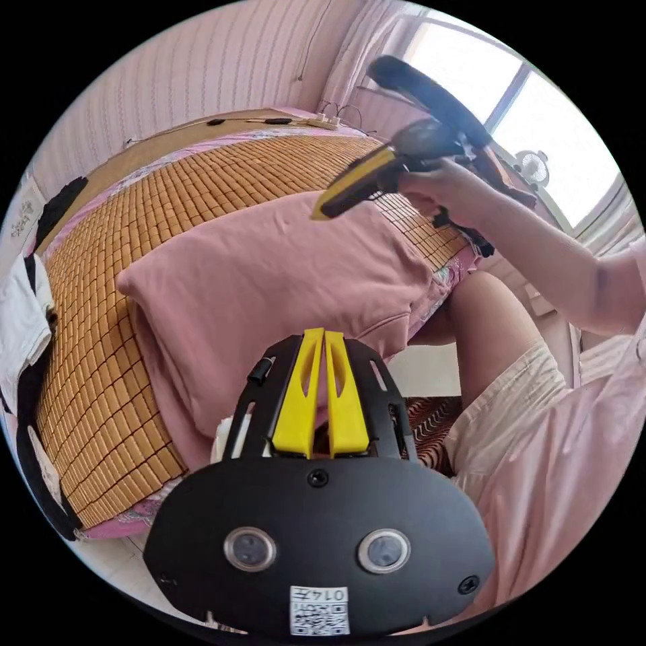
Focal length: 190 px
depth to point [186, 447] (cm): 15.6
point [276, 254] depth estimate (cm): 23.4
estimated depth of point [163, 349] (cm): 16.4
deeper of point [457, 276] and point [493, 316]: point [457, 276]
